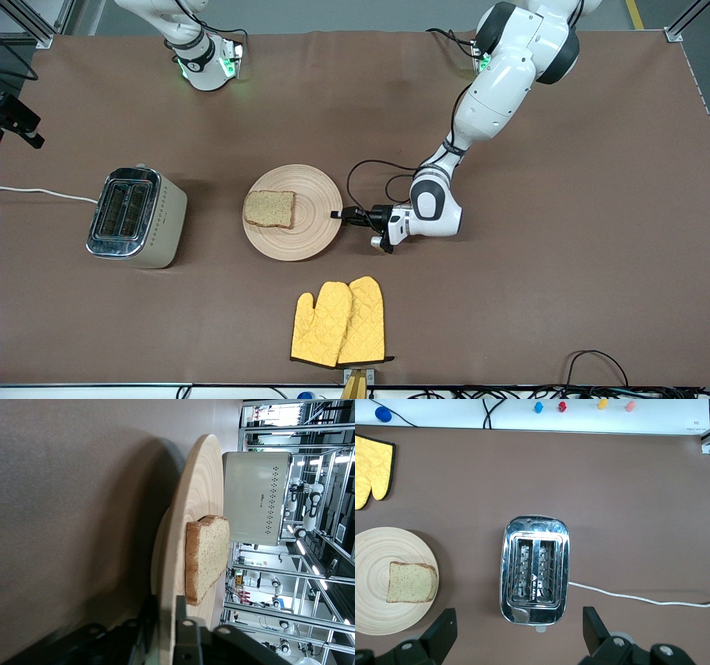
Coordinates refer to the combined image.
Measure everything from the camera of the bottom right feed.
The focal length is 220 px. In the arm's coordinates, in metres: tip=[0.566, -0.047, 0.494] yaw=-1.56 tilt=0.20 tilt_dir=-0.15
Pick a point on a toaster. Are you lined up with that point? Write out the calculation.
Toaster: pixel (535, 571)
Going straight down, the gripper lands at: (523, 566)
Offset right in the image ~ 0.026 m
Offset up in the image ~ -0.001 m
Image right, in the arm's axes = (cos(yaw), sin(yaw)) = (cos(-1.56), sin(-1.56)) = (0.011, -1.000)
Image up, in the arm's axes = (-sin(yaw), cos(yaw)) = (1.000, 0.011)
Move = offset right * image right + offset up * image up = 0.026 * (0.011, -1.000) + (-0.001) * (1.000, 0.011) = (-0.001, -0.026) m
New position = tip + move = (0.566, -0.047) + (-0.001, -0.026) = (0.565, -0.073) m
Distance to move = sqrt((-0.001)**2 + (-0.026)**2) = 0.026 m
Lined up (within 0.02 m)? 0.026 >= 0.02, so no
